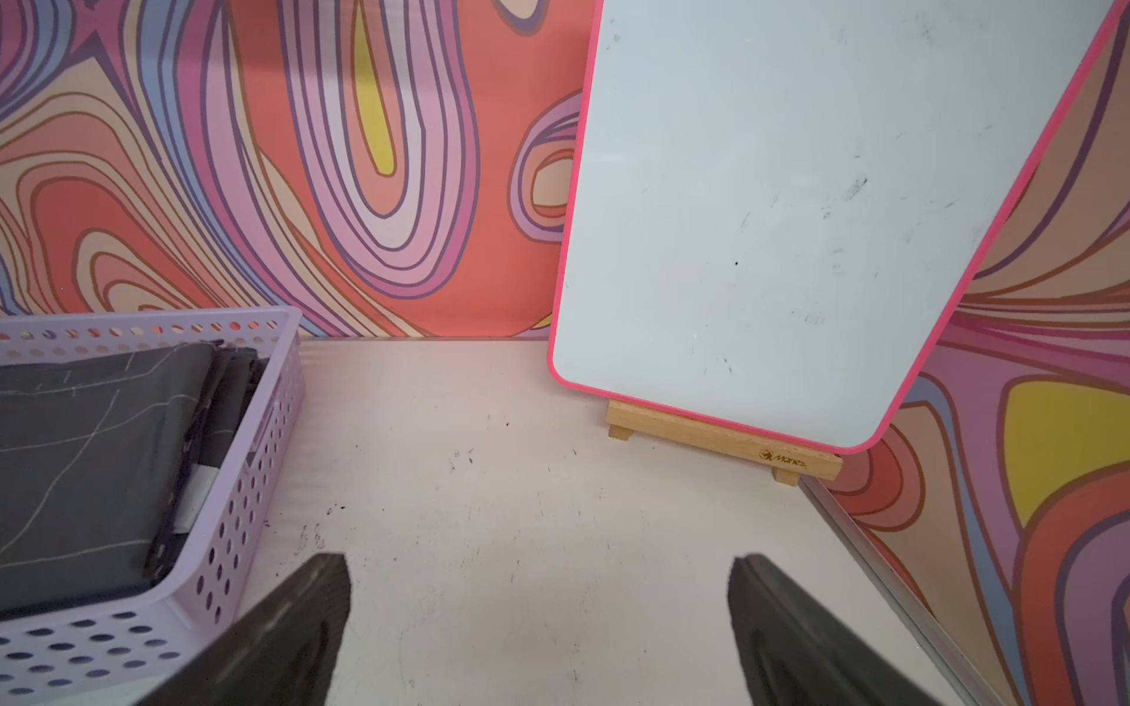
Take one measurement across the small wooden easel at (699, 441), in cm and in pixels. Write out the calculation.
Real size ≈ 20.5 cm
Endpoints: (606, 418), (836, 475)
Size in pixels = sqrt((836 - 606)^2 + (475 - 418)^2) = 237 px
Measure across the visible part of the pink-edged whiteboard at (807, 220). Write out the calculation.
Real size ≈ 29.0 cm
Endpoints: (571, 188), (990, 246)
Size in pixels = sqrt((990 - 571)^2 + (246 - 188)^2) = 423 px
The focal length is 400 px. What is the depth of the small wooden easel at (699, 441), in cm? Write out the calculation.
Depth = focal length * real size / size in pixels = 400 * 20.5 / 237 = 34.6 cm
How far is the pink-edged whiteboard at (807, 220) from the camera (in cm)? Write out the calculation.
Depth = focal length * real size / size in pixels = 400 * 29.0 / 423 = 27.4 cm
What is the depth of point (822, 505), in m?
0.371
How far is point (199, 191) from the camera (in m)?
0.411
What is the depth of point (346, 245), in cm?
46.2
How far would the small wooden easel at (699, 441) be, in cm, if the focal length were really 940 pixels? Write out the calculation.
Depth = focal length * real size / size in pixels = 940 * 20.5 / 237 = 81.3 cm
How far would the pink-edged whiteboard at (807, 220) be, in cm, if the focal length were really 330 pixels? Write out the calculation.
Depth = focal length * real size / size in pixels = 330 * 29.0 / 423 = 22.6 cm
